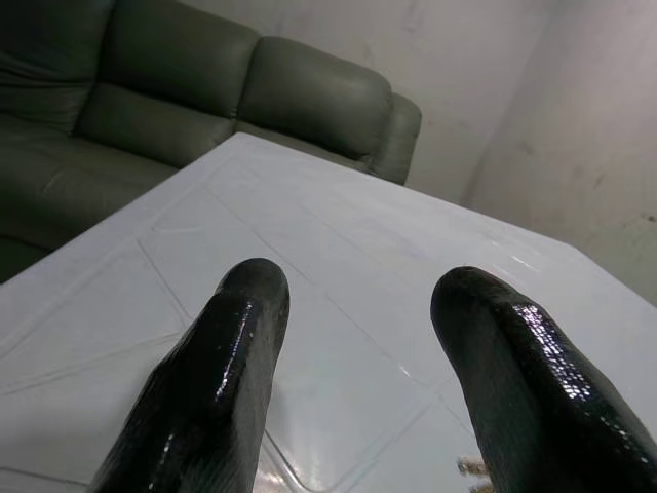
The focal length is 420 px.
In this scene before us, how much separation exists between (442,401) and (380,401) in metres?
0.05

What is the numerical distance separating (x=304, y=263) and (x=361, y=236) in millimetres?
144

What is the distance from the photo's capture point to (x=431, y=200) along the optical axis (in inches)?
33.18

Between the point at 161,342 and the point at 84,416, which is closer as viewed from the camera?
the point at 84,416

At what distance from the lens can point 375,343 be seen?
290mm

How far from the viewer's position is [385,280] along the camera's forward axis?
40.1cm

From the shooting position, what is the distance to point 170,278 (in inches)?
10.65

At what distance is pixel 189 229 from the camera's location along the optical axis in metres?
0.35

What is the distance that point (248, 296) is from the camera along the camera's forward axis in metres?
0.08

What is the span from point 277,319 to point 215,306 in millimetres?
20

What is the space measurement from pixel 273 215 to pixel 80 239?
21.2 cm

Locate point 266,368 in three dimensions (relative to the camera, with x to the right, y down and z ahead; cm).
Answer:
(-1.4, 2.4, 8.0)

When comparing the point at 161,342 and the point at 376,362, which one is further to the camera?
the point at 376,362

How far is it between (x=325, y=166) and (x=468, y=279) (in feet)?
2.37

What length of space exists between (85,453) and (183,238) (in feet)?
0.65

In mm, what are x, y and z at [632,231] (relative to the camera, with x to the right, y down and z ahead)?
(724, -33, 1021)

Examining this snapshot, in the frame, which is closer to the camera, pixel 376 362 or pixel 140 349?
pixel 140 349

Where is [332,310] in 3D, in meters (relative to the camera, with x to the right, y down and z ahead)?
(-0.003, 0.049, 0.311)

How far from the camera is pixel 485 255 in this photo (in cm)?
62.0

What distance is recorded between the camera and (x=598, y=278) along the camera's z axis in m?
0.74

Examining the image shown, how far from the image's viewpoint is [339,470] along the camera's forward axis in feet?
0.60

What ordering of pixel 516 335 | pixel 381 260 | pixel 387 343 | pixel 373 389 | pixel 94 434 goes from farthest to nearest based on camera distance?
pixel 381 260 → pixel 387 343 → pixel 373 389 → pixel 94 434 → pixel 516 335

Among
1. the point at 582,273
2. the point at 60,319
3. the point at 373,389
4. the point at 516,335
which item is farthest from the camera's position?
the point at 582,273
